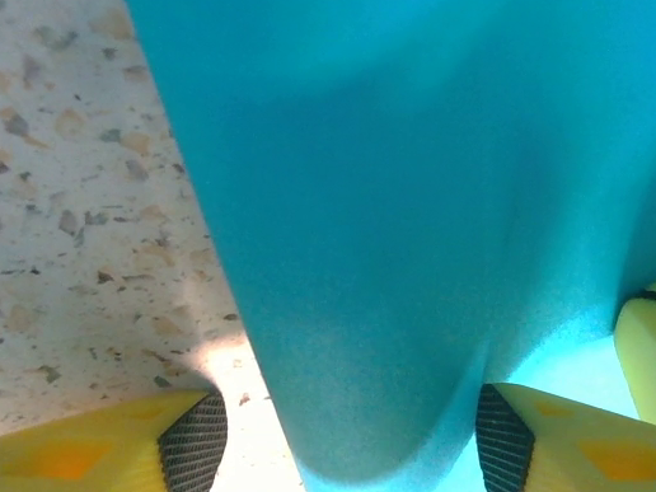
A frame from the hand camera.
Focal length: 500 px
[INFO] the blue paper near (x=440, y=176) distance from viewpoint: 76 millimetres
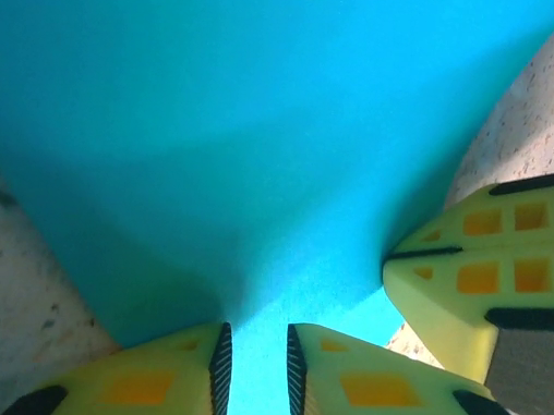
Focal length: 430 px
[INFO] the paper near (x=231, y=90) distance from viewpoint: 69 millimetres
